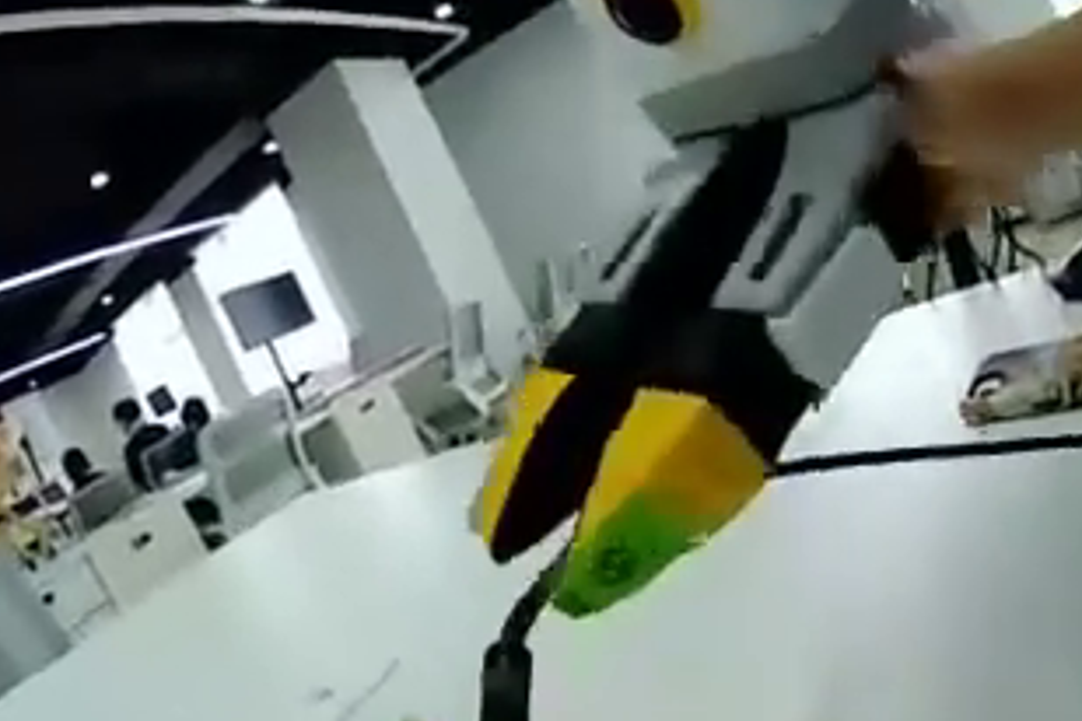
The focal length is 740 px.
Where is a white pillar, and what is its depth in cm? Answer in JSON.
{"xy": [383, 208], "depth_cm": 409.7}
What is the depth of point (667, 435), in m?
0.14
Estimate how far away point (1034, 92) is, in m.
0.16
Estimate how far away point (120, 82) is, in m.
3.31
